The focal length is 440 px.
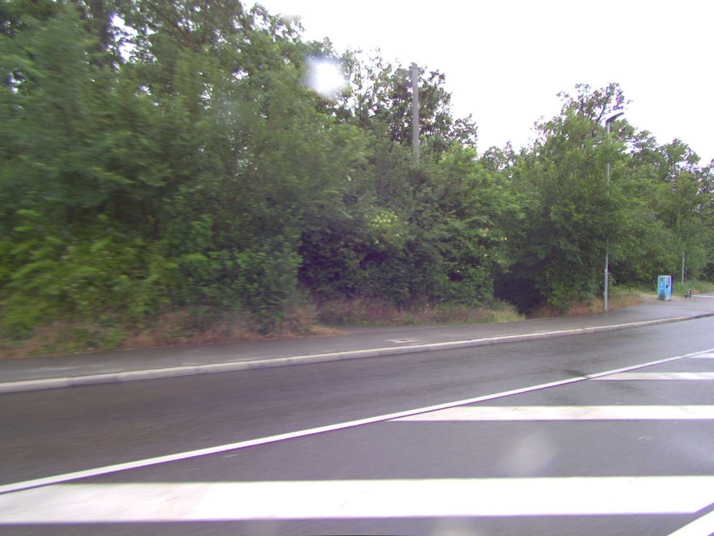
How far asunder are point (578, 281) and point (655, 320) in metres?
5.03

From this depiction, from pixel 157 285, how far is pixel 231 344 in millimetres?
2005

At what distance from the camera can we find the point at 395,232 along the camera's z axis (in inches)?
585

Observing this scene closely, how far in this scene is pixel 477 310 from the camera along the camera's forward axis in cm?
1511

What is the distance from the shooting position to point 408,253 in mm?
15171

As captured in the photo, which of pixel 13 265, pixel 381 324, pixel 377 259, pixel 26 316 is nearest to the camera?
pixel 26 316

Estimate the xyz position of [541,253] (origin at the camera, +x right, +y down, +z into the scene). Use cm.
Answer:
(759, -60, 1804)

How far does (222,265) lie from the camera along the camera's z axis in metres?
10.2

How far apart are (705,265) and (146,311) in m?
64.6

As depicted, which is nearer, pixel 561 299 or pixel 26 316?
pixel 26 316

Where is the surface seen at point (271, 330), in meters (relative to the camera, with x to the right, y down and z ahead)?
(-2.04, 1.43, 10.48)

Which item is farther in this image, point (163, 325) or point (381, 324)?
point (381, 324)

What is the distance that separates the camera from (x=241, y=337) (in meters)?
10.1

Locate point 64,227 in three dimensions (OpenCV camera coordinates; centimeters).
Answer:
(-583, -78, 881)

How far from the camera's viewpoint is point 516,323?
42.6 ft

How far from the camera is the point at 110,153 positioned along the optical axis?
7.61m

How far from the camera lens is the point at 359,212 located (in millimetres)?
14286

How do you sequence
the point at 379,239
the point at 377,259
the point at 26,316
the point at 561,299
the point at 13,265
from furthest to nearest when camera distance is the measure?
the point at 561,299, the point at 377,259, the point at 379,239, the point at 13,265, the point at 26,316

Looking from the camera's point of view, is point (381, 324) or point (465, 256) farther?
point (465, 256)

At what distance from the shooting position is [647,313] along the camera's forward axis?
16689mm

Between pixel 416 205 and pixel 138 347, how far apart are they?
962 centimetres

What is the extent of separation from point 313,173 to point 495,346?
5984mm

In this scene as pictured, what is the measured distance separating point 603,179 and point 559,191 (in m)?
3.53
